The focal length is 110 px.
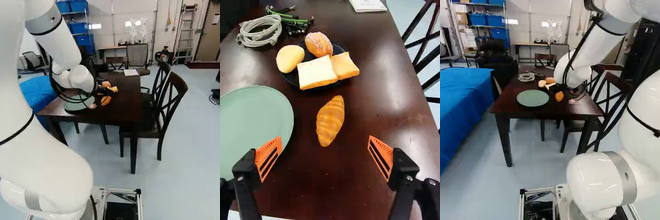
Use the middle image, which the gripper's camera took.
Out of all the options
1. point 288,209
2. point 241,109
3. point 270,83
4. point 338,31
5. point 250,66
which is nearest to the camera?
point 288,209

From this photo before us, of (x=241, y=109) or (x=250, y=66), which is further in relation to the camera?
(x=250, y=66)

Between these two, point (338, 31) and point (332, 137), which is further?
point (338, 31)

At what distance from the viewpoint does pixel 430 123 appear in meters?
0.308

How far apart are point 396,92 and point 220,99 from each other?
0.530 meters

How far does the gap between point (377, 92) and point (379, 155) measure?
0.254 metres

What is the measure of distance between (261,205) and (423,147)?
0.388 metres

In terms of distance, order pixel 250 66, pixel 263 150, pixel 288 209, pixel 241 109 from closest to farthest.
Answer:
pixel 263 150, pixel 288 209, pixel 241 109, pixel 250 66

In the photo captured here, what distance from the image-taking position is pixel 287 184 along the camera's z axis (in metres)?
0.222

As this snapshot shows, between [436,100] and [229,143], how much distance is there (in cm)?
85.6

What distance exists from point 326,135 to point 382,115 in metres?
0.176

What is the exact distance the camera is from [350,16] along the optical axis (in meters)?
0.592

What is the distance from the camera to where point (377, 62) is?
42.5cm

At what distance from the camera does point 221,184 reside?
89 mm

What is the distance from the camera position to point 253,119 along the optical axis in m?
0.286

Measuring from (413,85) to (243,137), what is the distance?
0.526m

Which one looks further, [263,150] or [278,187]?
[278,187]

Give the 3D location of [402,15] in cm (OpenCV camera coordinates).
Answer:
(143.6, -188.7, 227.6)

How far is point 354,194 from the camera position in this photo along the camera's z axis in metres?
0.221

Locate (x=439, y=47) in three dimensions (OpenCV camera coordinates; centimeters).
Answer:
(54.1, -30.6, 56.2)

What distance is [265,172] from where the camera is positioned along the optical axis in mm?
126

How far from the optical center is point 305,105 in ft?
1.054

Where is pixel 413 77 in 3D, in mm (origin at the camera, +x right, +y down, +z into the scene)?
(285, -110, 391)
